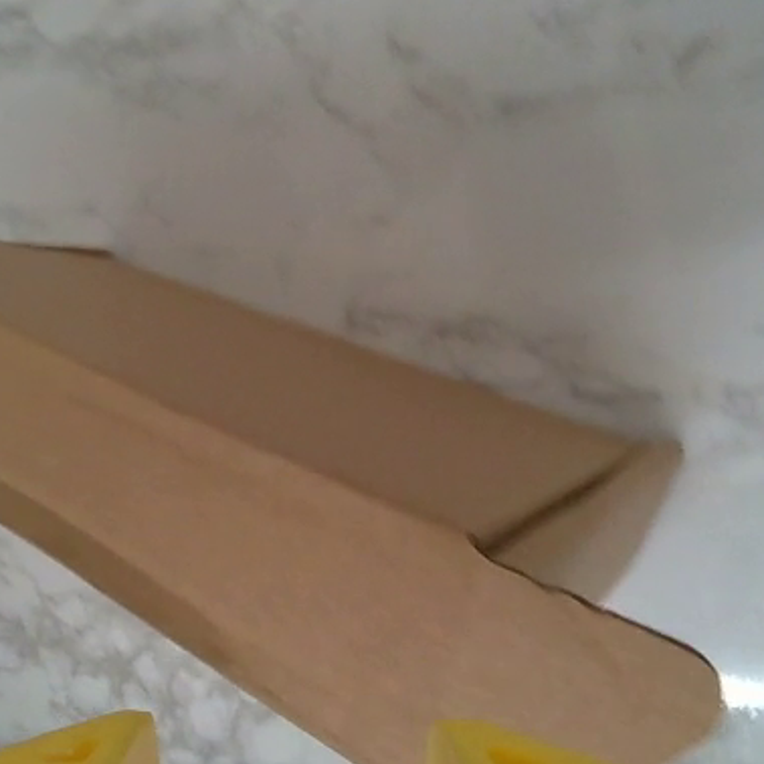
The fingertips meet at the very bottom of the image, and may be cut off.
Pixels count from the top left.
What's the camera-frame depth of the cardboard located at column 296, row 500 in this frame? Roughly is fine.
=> 15 centimetres
